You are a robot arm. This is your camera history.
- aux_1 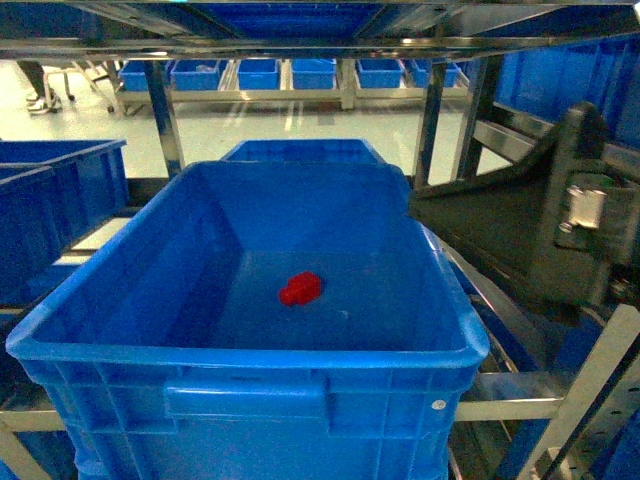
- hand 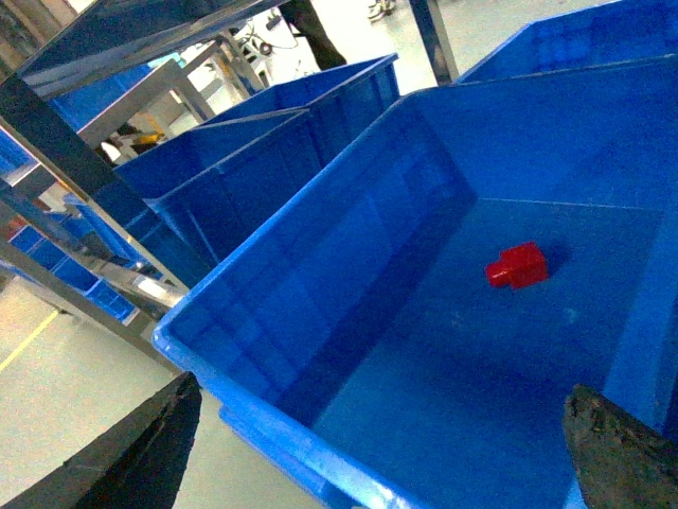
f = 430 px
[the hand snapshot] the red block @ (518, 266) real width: 6.1 centimetres
